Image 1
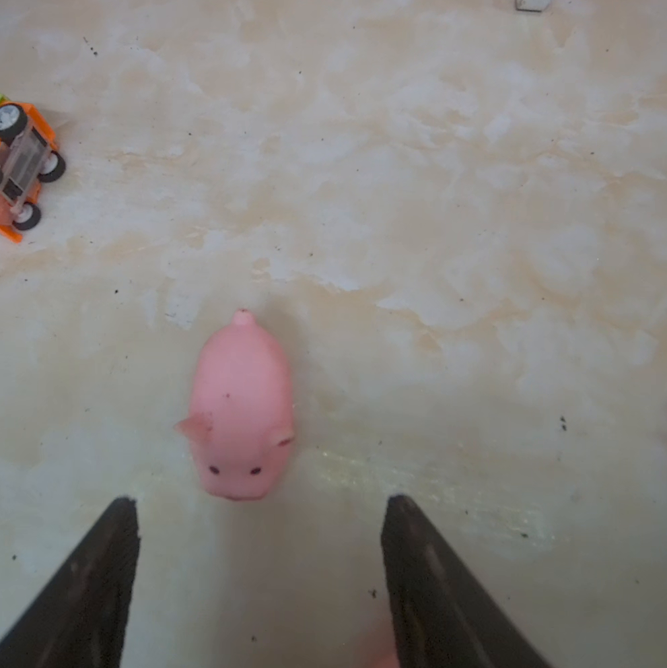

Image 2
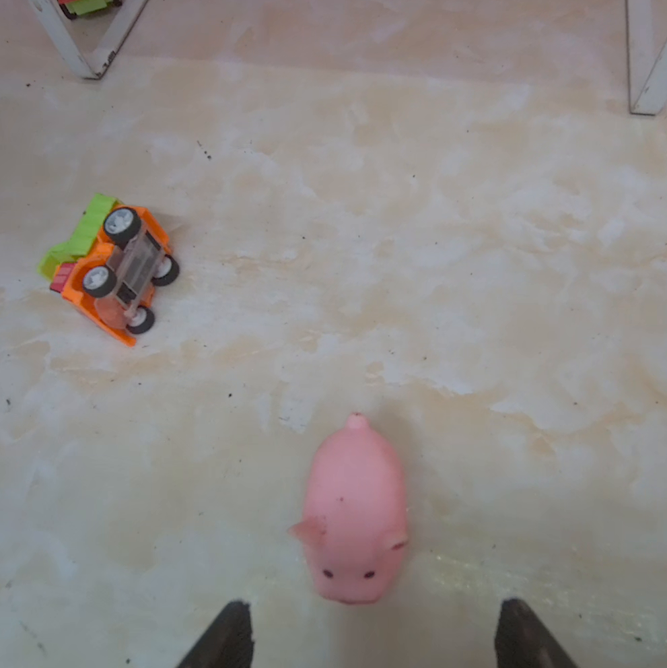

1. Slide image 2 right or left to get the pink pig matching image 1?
left
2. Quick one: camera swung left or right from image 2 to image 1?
right
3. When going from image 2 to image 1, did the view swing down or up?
down
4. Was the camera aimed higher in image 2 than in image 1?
yes
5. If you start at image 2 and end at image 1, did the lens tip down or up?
down
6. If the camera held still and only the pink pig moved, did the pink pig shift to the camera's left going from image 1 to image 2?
no
